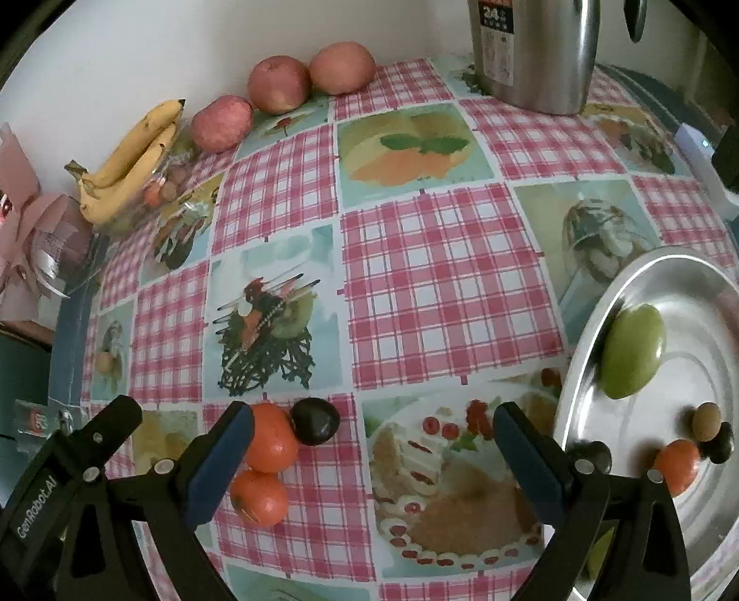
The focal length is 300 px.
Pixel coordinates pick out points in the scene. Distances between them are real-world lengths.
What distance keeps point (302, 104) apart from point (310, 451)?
1.187 feet

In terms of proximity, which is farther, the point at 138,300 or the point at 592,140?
the point at 138,300

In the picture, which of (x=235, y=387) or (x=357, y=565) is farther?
(x=235, y=387)

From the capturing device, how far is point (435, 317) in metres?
0.165

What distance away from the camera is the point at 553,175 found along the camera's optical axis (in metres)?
0.176

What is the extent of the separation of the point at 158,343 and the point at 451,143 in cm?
31.0

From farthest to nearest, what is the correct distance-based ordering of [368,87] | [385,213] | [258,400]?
[368,87] > [385,213] > [258,400]

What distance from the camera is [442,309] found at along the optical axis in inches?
6.50

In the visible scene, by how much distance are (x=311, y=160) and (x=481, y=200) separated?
0.492ft

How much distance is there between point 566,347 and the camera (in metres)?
0.138

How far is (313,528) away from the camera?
13.7 cm

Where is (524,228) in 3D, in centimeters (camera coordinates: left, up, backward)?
(-10.1, 4.9, -16.9)

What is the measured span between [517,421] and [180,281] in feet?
0.925

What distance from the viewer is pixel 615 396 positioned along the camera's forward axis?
10.7cm

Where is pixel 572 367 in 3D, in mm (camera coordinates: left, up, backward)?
(-91, -28, -107)

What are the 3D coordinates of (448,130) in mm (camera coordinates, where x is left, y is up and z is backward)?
(-66, 145, -214)

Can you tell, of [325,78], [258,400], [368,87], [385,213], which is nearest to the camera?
[258,400]

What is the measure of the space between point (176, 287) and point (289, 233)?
12.9 centimetres

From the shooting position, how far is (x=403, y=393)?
154mm

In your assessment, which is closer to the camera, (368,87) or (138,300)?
(138,300)

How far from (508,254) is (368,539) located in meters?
0.190

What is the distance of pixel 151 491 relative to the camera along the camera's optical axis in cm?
4.8

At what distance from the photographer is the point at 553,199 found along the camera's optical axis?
170mm
